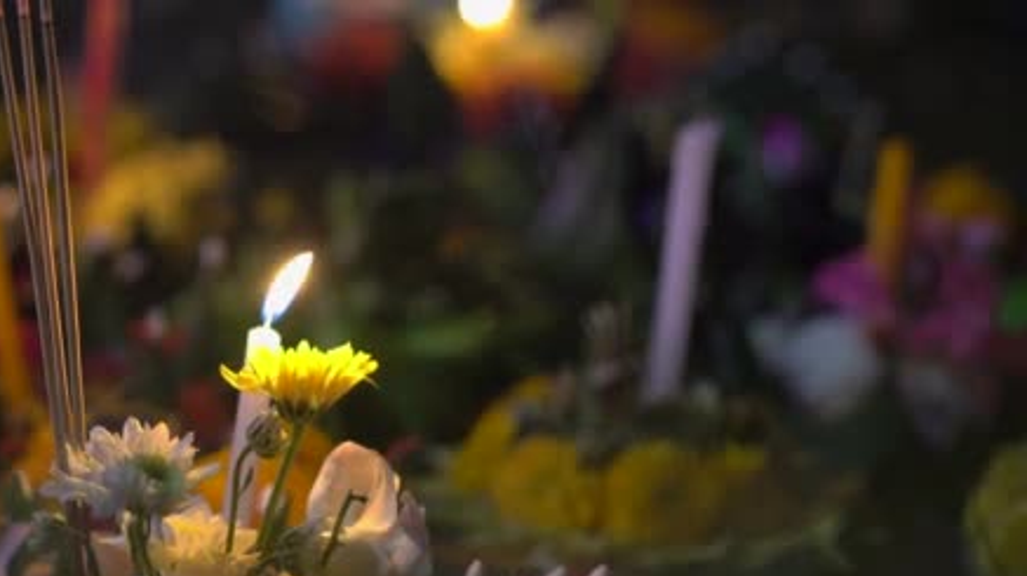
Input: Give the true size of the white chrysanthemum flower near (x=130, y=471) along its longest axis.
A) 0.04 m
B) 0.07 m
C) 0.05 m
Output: C
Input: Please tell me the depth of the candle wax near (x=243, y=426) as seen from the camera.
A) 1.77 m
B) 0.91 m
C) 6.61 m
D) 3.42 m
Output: B
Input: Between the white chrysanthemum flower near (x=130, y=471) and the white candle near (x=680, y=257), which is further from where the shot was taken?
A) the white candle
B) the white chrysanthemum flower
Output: A
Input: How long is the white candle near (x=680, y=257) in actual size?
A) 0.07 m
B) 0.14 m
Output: B
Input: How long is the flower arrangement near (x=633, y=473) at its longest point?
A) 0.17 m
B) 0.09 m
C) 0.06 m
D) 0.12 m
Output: A
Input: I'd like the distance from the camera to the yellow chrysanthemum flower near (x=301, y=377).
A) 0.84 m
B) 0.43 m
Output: A
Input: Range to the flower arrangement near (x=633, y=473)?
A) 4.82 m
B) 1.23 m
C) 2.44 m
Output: B
